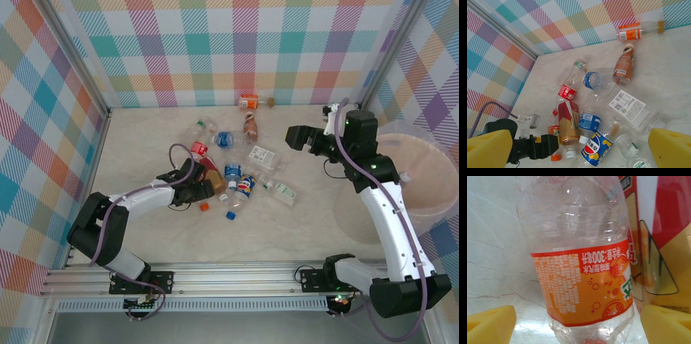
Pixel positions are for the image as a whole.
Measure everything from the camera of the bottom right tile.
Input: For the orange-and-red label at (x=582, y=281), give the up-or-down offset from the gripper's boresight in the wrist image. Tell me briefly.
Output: Around 34 mm up, I think.
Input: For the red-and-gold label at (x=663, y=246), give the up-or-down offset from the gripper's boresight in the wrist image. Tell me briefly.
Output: Around 48 mm up, I think.
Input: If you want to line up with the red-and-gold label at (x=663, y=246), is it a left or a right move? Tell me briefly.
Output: Right, no doubt.
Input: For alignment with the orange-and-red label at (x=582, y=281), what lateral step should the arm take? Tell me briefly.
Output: 2 mm right or so.
